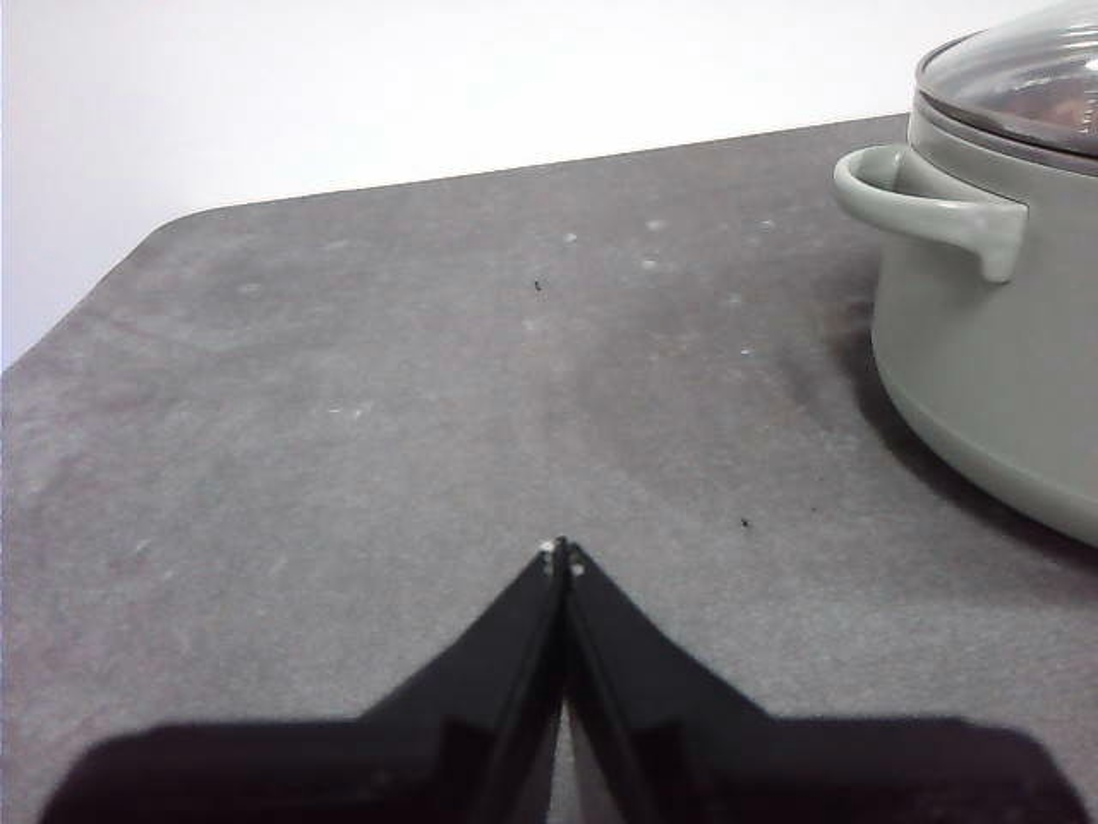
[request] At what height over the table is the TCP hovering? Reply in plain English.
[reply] The fingertips are 0.116 metres off the table.
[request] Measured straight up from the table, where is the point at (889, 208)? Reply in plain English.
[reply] Relative to the table, the height of the point at (889, 208) is 0.120 metres.
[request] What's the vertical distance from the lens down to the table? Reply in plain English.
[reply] The camera is 0.211 metres above the table.
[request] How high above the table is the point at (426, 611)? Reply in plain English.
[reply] Relative to the table, the height of the point at (426, 611) is 0.000 metres.
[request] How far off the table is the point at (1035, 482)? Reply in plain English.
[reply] The point at (1035, 482) is 0.035 metres above the table.
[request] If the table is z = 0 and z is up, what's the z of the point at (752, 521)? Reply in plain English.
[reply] The point at (752, 521) is 0.000 metres above the table.
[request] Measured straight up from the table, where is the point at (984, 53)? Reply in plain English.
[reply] The point at (984, 53) is 0.138 metres above the table.
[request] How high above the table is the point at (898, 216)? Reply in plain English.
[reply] Relative to the table, the height of the point at (898, 216) is 0.117 metres.
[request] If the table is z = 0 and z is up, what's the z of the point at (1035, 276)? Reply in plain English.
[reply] Measured up from the table, the point at (1035, 276) is at 0.101 metres.
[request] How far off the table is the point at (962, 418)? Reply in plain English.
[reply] Relative to the table, the height of the point at (962, 418) is 0.044 metres.
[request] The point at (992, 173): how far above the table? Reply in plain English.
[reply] Measured up from the table, the point at (992, 173) is at 0.126 metres.
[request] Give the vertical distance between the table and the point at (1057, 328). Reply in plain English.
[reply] Relative to the table, the height of the point at (1057, 328) is 0.088 metres.
